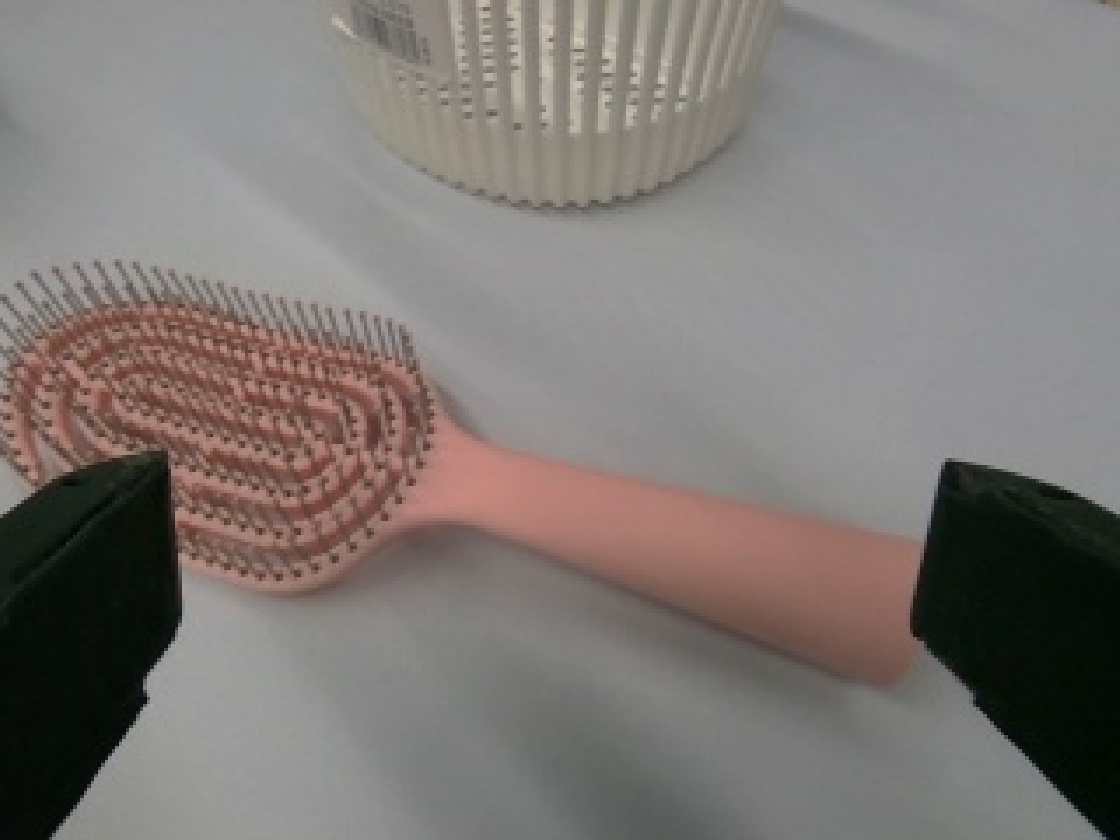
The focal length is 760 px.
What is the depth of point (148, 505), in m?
0.082
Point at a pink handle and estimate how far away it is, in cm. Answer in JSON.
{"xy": [799, 582], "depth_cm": 15.0}
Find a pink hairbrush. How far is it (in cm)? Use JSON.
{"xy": [131, 358], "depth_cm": 20.8}
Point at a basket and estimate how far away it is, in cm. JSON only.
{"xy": [558, 103], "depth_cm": 20.4}
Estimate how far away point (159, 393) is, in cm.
20.0
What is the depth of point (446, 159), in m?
0.237
